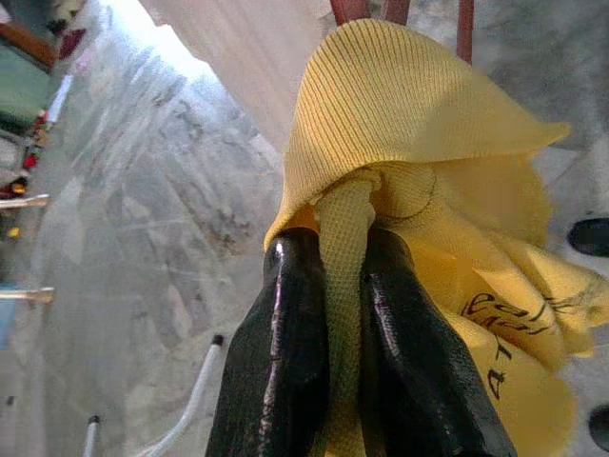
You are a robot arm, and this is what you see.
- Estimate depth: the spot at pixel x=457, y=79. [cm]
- 9.6 cm.
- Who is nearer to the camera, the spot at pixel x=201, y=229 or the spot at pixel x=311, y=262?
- The spot at pixel x=311, y=262.
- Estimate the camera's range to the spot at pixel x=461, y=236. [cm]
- 10.7 cm.
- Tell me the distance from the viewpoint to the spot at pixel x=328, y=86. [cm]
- 8.3 cm.
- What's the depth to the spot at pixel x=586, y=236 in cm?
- 68.0 cm.
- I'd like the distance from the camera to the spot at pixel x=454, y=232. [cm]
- 10.5 cm.
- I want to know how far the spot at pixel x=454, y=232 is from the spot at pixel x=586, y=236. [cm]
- 73.3 cm.
